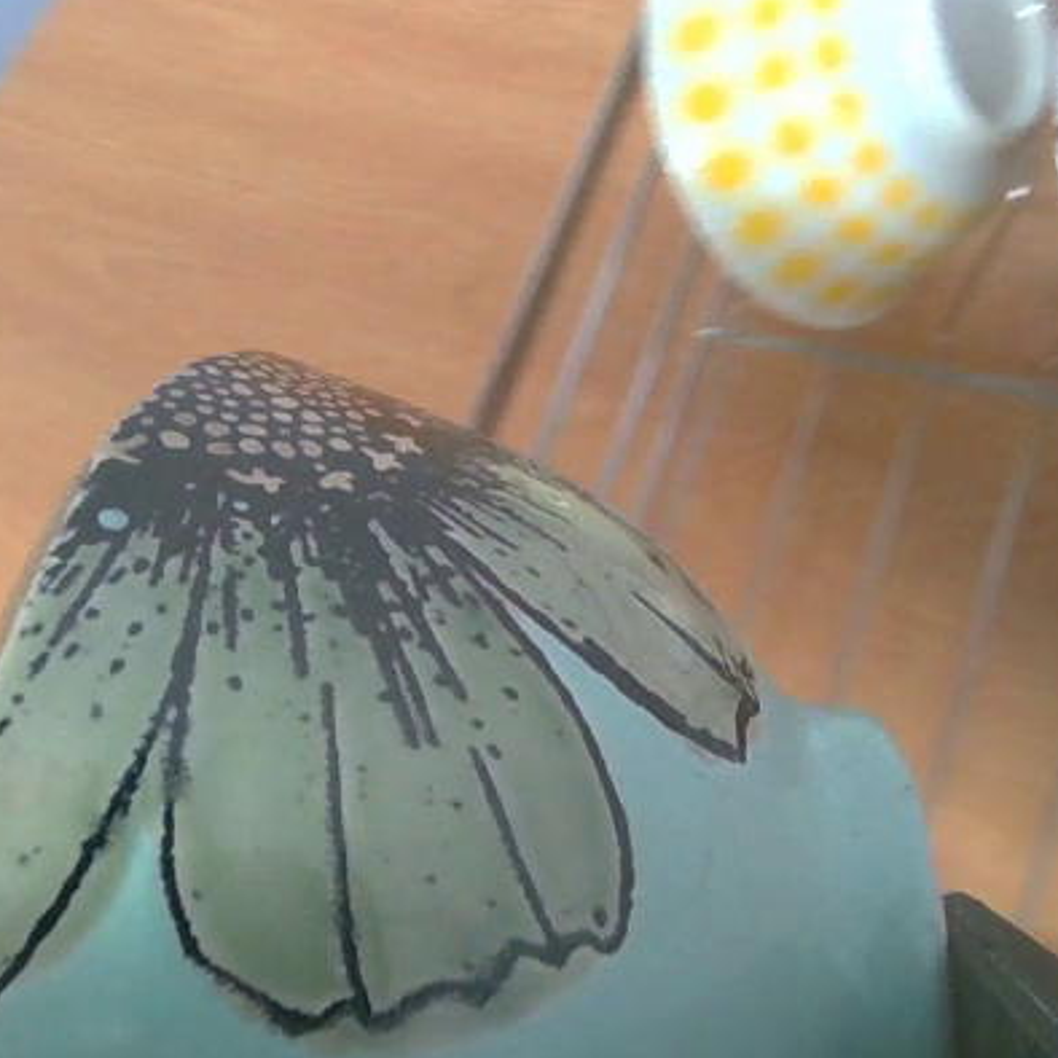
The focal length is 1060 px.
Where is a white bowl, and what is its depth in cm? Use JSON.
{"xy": [847, 92], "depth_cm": 23.8}
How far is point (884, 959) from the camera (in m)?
0.081
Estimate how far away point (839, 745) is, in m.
0.090
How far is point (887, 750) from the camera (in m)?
0.091
